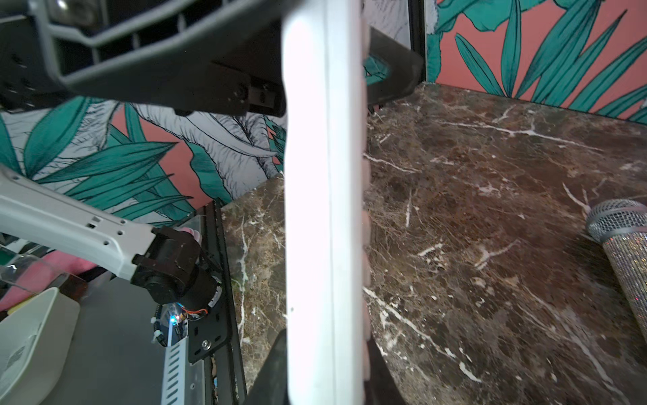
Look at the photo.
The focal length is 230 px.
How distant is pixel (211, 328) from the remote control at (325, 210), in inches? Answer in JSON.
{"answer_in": 16.3}
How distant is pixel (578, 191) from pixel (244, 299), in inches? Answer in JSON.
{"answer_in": 21.3}
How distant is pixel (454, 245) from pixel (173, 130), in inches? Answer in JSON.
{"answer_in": 25.0}
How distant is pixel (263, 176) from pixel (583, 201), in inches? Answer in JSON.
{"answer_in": 26.5}
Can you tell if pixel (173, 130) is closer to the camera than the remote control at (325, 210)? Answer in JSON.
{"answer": false}
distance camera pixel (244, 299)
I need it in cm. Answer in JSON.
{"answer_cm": 40.4}
